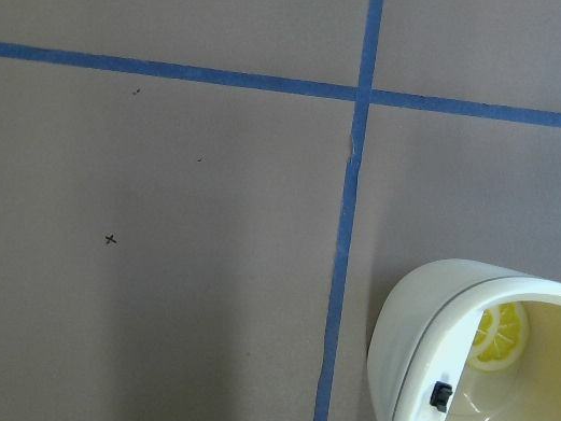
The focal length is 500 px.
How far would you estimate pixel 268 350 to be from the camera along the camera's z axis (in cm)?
36.4

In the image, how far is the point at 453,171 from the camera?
0.36m

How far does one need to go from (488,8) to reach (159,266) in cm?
30.0

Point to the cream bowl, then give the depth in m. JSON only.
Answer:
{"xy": [494, 363], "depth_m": 0.356}

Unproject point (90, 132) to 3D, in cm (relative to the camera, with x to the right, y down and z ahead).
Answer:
(-13.5, -5.5, 36.3)

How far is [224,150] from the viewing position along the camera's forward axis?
14.20 inches

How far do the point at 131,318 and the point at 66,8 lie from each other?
22.6 centimetres

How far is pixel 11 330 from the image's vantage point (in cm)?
36.9

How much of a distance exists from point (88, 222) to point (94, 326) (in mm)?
76

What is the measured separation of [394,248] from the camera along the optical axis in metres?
0.36

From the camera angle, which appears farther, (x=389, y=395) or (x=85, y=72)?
(x=85, y=72)

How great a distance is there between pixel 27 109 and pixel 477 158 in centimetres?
32.5

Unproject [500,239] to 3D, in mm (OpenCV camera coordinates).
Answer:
(160, 21, 357)

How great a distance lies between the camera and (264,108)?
35.9 centimetres

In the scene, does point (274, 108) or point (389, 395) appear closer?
point (389, 395)

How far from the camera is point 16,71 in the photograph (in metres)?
0.36

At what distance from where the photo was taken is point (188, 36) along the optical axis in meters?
0.36
